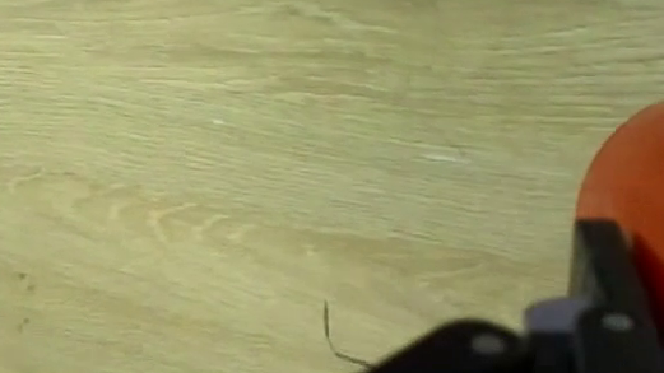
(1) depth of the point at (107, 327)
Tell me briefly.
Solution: The range from the camera to the point at (107, 327) is 21 inches.
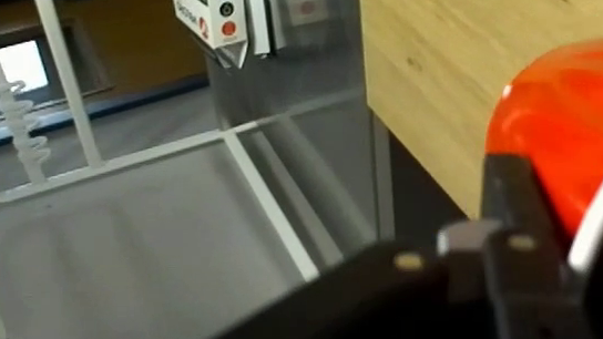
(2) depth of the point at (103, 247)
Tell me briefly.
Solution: The range from the camera to the point at (103, 247) is 70 inches.
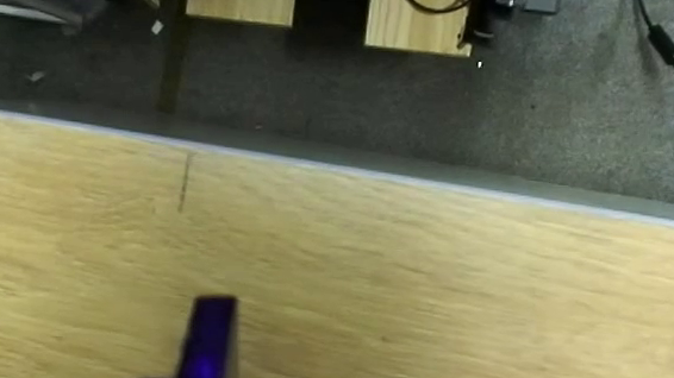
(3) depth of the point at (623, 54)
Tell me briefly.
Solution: The range from the camera to the point at (623, 54) is 49 inches.
